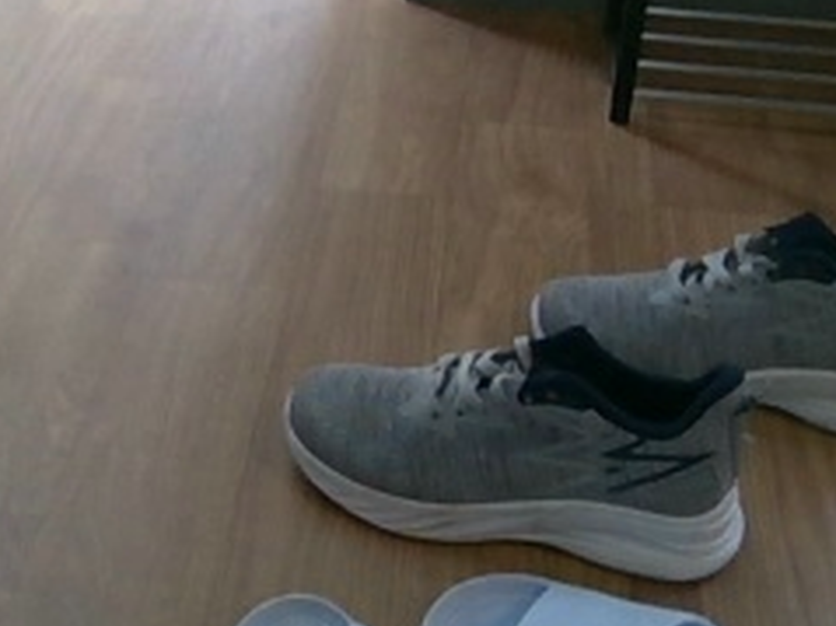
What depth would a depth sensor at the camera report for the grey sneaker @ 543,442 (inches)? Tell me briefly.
29.1 inches from the camera.

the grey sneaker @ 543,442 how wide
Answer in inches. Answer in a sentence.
My estimate is 4.2 inches.

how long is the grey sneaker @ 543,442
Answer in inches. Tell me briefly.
Roughly 9.8 inches at its longest.

